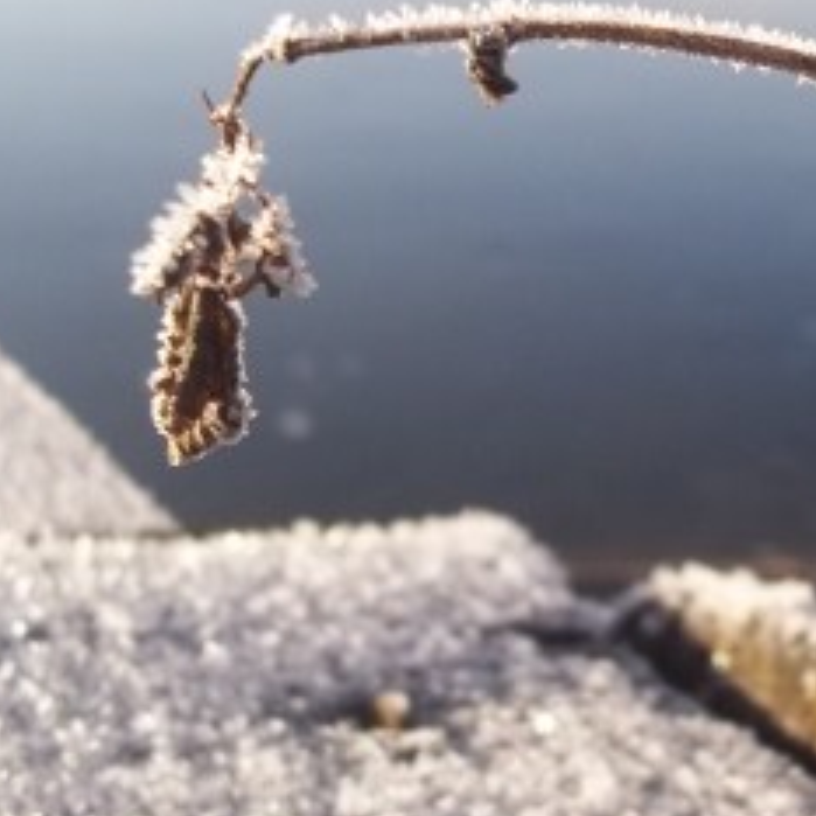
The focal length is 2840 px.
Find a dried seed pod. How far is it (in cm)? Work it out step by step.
Location: (201, 372)
Edge pixels: (194, 460), (204, 281)
Apparent size = sqrt((204 - 194)^2 + (460 - 281)^2) = 179 px
Real size: about 2.0 cm
Depth = focal length * real size / apparent size = 2840 * 2.0 / 179 = 31.7 cm
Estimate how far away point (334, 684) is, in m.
0.452
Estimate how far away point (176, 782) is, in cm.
41.2
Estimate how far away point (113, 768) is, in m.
0.413
